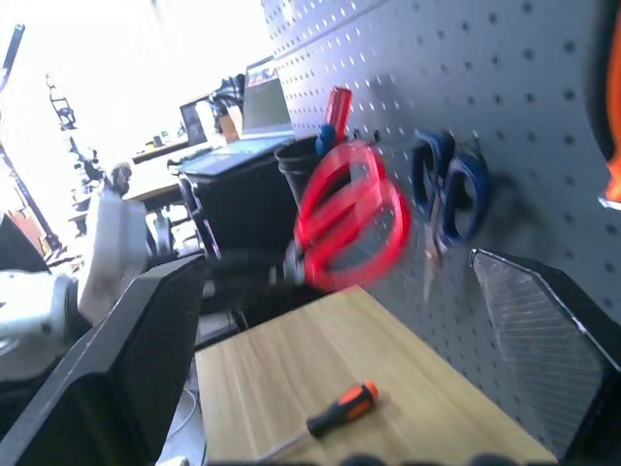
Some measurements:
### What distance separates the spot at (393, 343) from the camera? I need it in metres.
0.497 metres

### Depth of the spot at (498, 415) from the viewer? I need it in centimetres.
36.0 centimetres

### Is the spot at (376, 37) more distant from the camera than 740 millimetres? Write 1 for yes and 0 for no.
0

